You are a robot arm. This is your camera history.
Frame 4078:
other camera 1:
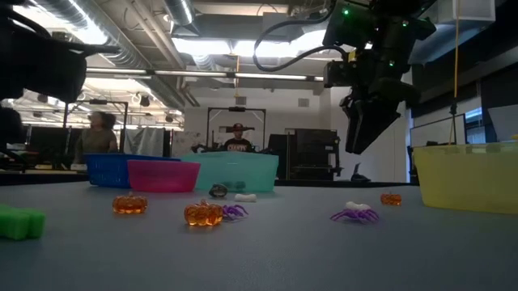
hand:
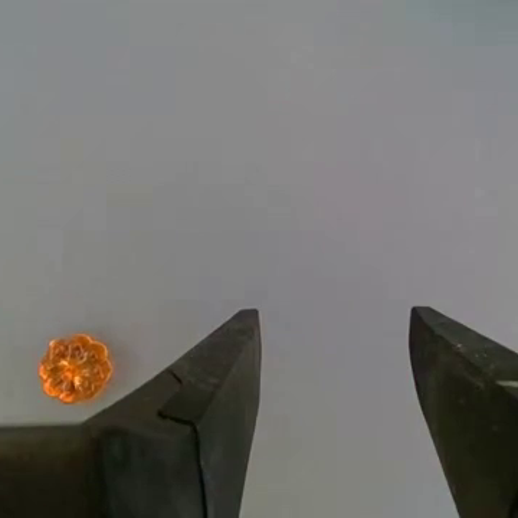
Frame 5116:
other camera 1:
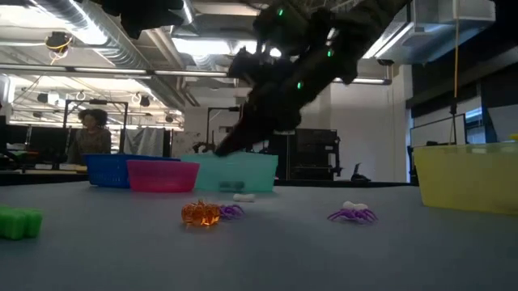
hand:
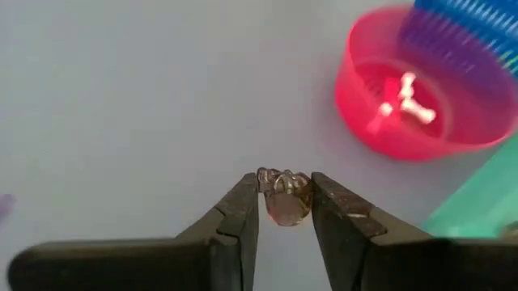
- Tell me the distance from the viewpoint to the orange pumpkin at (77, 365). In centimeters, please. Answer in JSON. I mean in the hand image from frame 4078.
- {"estimate_cm": 16.0}
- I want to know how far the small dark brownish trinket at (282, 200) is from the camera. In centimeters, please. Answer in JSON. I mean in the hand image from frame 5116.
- {"estimate_cm": 9.5}
